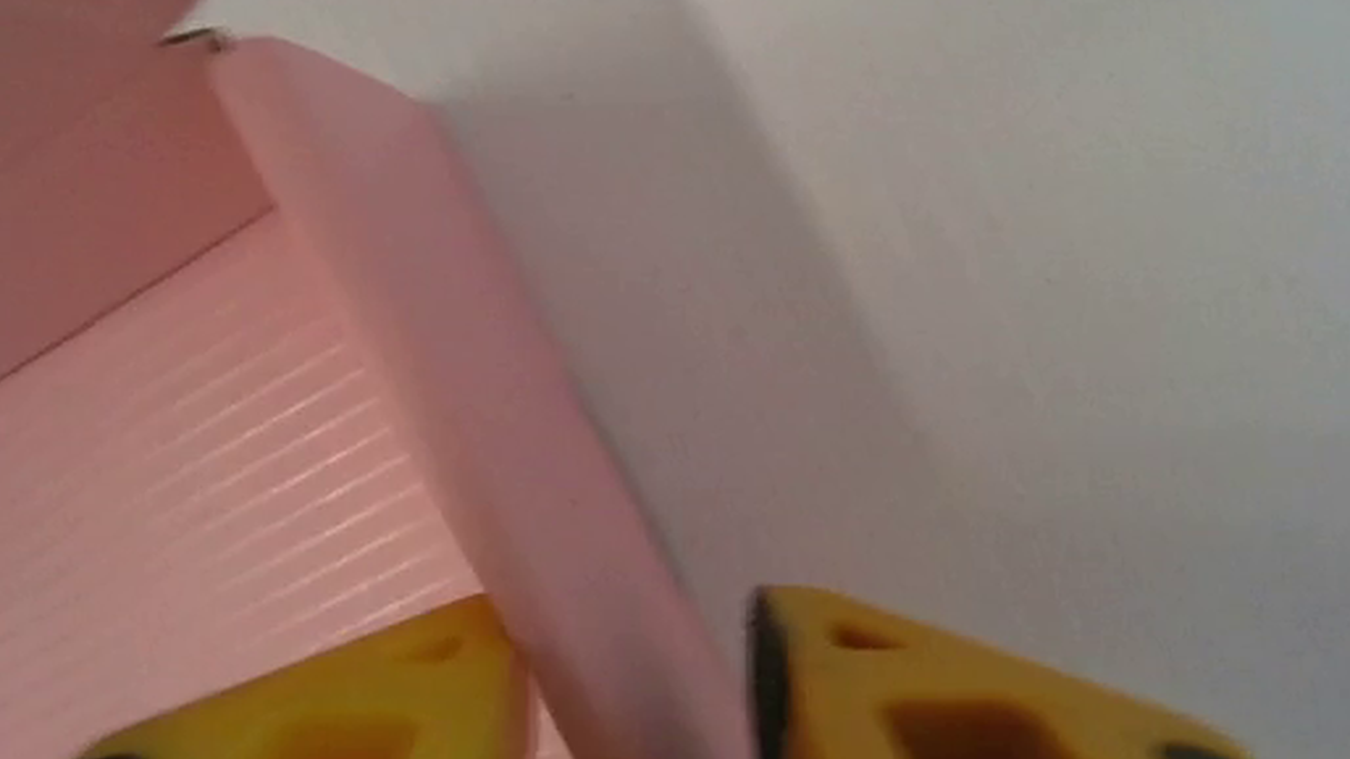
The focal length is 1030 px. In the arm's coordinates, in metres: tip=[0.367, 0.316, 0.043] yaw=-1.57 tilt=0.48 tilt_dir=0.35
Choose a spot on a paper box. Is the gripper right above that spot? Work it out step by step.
Paper box: at (116, 495)
Where the gripper would land: (657, 646)
Offset right in the image ≈ -0.092 m
Offset up in the image ≈ 0.000 m
Image right, in the arm's axes = (cos(yaw), sin(yaw)) = (cos(-1.57), sin(-1.57)) = (0.001, -1.000)
Image up, in the arm's axes = (-sin(yaw), cos(yaw)) = (1.000, 0.001)
Move = offset right × image right + offset up × image up = -0.092 × (0.001, -1.000) + 0.000 × (1.000, 0.001) = (0.000, 0.092) m
Goal = tip + move = (0.367, 0.316) + (0.000, 0.092) = (0.367, 0.408) m
Length of the move = √(0.000² + 0.092²) = 0.092 m
Lined up (within 0.02 m)? 0.092 ≥ 0.02, so no
